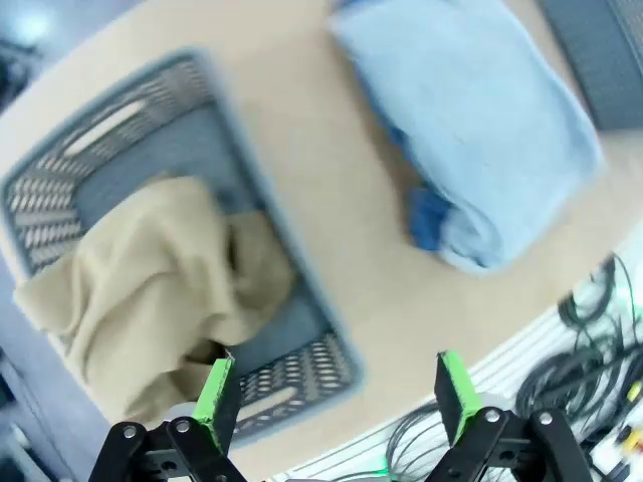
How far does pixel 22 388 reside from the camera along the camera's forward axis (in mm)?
1219

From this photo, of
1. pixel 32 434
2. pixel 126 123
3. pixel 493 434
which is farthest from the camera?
pixel 32 434

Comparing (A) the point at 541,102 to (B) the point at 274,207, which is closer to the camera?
(B) the point at 274,207

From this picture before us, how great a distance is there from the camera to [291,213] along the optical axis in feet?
1.238

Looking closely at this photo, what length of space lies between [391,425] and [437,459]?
153 millimetres

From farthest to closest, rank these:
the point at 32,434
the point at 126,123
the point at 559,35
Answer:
the point at 32,434 → the point at 559,35 → the point at 126,123

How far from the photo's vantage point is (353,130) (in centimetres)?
37.0

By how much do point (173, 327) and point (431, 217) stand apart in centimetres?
25.4

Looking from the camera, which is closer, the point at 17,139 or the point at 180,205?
the point at 180,205

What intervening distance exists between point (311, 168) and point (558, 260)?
1.149 ft

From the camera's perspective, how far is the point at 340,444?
426 mm

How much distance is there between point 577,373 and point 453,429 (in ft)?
2.431

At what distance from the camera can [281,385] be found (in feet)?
1.099

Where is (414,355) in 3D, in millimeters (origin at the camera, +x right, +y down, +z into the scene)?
(113, 137, 418)

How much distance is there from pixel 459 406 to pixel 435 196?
26.3cm

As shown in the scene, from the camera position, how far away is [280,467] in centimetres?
42.5

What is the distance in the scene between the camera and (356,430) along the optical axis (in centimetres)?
42.6

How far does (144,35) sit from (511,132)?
1.325ft

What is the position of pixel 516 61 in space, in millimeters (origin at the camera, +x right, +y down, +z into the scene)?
(200, -185, 303)

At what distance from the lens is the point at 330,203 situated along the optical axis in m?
0.380

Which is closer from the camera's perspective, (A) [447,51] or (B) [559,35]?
(A) [447,51]

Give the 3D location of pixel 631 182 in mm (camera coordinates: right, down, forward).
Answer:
(494, -96, 423)

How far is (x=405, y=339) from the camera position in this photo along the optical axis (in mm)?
413
